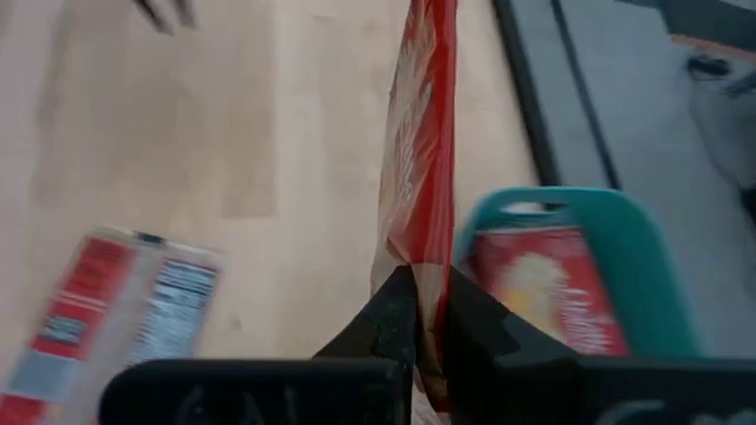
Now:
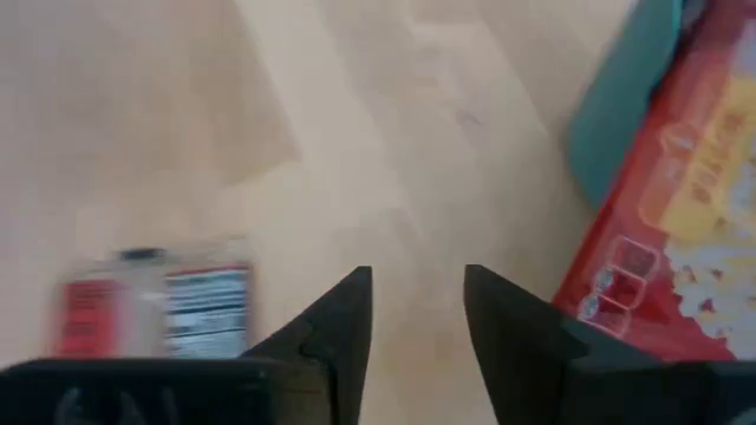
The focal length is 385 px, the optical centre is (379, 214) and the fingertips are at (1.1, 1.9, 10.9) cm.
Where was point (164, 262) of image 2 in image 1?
[165, 249]
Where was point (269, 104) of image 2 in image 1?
[270, 175]
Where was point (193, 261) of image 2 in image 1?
[184, 255]
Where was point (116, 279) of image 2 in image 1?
[128, 247]
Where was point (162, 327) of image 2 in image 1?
[150, 290]
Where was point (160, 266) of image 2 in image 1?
[161, 250]
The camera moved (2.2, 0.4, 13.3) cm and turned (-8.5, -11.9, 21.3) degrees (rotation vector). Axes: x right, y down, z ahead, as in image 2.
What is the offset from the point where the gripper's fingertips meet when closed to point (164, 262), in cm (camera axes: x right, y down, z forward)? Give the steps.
Match in image 1: (165, 249)
Lens distortion: small
With the camera's turn undone = (165, 249) rotated by (8.5, 11.9, -21.3) degrees = (275, 247)
Parallax in x = 275 - 164 = 111 px
Pixels from centre = 275 - 379 = -104 px
Depth = (focal length * move right - pixels from centre * move ahead) / parallax = (385 * 2.2 - (-104) * 13.3) / 111 = (847 - (-1383.2)) / 111 = 2230.2 / 111 = 20.1 cm
Right of the camera = (x - centre x) * depth / focal length = (164 - 379) * 20.1 / 385 = -11.2 cm
Down from the camera = (y - centre y) * depth / focal length = (262 - 214) * 20.1 / 385 = 2.5 cm
Offset = (right, down, depth) - fingertips = (-11.2, 2.5, 20.1) - (1.1, 1.9, 10.9) = (-12.3, 0.6, 9.2) cm
If I closed now, would that point be between the fingertips? no
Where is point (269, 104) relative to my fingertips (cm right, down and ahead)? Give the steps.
Match in image 1: (270, 175)
Lens distortion: small
With the camera's turn undone = (270, 175) rotated by (8.5, 11.9, -21.3) degrees = (333, 147)
Parallax in x = 333 - 269 = 64 px
Pixels from centre = 333 - 379 = -46 px
Depth = (focal length * move right - pixels from centre * move ahead) / parallax = (385 * 2.2 - (-46) * 13.3) / 64 = (847 - (-611.8)) / 64 = 1458.8 / 64 = 22.8 cm
Right of the camera = (x - centre x) * depth / focal length = (269 - 379) * 22.8 / 385 = -6.5 cm
Down from the camera = (y - centre y) * depth / focal length = (104 - 214) * 22.8 / 385 = -6.5 cm
Offset = (right, down, depth) - fingertips = (-6.5, -6.5, 22.8) - (1.1, 1.9, 10.9) = (-7.6, -8.4, 11.9) cm
If I closed now, would that point be between the fingertips? no
